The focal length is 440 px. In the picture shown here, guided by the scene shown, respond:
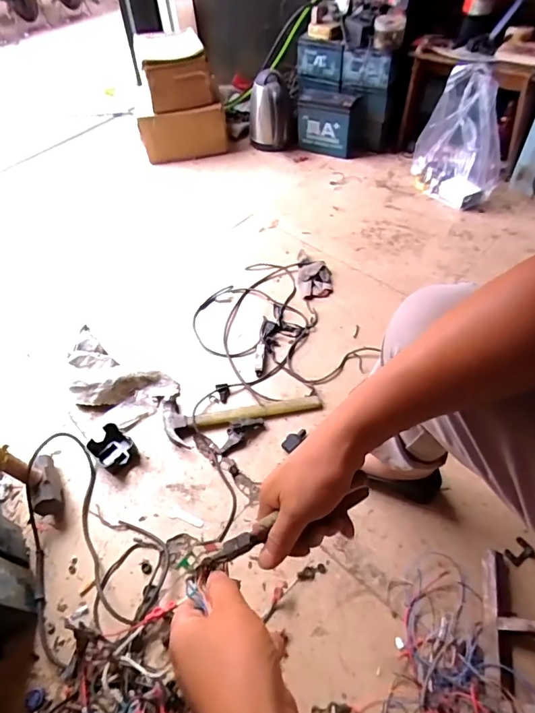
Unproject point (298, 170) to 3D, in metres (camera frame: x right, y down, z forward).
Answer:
(0.109, -0.646, 1.534)

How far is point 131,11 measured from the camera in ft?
5.422

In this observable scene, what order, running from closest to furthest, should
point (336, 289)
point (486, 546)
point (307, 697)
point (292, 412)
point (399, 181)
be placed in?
point (307, 697) → point (486, 546) → point (292, 412) → point (336, 289) → point (399, 181)

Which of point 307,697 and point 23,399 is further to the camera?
point 23,399

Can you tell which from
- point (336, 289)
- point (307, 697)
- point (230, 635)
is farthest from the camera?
point (336, 289)

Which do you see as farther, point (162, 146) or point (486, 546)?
point (162, 146)

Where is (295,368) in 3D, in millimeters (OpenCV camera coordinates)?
(62, 28, 983)

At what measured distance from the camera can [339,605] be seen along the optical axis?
2.301ft

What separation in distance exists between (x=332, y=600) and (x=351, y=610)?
0.032 metres

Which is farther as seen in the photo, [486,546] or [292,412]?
[292,412]

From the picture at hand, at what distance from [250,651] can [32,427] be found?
2.742 feet

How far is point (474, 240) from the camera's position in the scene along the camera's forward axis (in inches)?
47.86

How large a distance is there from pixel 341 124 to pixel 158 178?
0.644 m

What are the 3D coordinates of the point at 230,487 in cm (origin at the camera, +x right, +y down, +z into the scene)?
(-6.9, 24.5, 82.8)

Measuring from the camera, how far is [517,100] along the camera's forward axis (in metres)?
1.392

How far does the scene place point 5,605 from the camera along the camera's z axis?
2.125ft

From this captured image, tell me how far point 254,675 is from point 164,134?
1569mm

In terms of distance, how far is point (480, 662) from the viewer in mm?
638

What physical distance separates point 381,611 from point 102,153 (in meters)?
1.695

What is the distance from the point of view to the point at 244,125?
159.9cm

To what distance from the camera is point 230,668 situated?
0.249 m

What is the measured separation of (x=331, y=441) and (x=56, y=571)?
659 mm

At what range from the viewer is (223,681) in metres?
0.245
